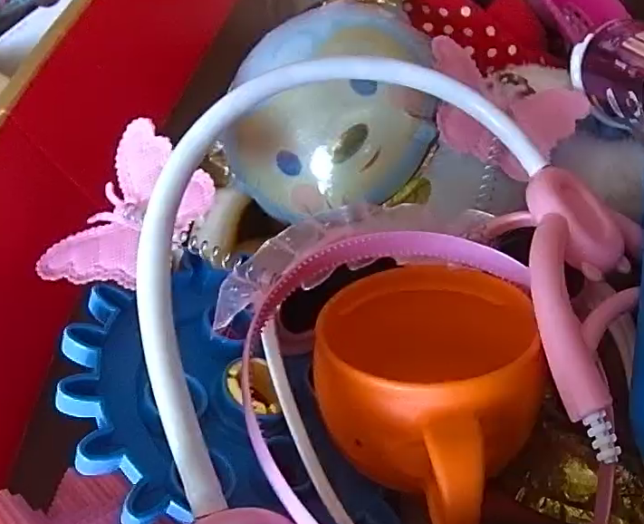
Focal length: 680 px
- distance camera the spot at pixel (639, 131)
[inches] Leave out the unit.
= 8.9
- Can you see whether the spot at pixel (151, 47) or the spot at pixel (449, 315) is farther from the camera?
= spot at pixel (151, 47)
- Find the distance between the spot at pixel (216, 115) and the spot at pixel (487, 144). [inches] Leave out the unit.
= 3.8
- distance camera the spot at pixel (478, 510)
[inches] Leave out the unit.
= 6.0
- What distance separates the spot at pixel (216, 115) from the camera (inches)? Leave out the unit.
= 7.5
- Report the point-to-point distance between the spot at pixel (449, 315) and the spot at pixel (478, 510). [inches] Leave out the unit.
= 2.4
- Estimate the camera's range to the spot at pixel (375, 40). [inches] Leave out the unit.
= 9.9
